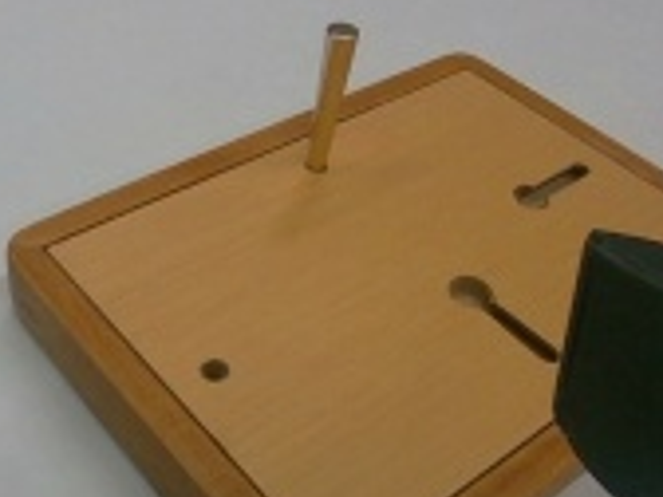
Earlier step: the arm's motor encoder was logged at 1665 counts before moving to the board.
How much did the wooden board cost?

The photo doesn't show its price, so I can't tell.

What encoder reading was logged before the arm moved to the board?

1665 counts

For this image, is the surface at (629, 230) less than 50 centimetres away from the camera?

Yes.

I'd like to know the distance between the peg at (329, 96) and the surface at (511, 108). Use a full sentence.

Taking depth into account, the peg at (329, 96) and the surface at (511, 108) are 8.3 centimetres apart.

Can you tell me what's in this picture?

A wooden board with a metallic rod standing upright in it, a round hole and two keyhole-shaped slots sits on a pale surface, with a dark green object at the right edge.

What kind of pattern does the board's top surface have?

It has a fine, light wood grain.

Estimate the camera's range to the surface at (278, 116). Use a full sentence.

The scene depth at the surface at (278, 116) is 30.6 centimetres.

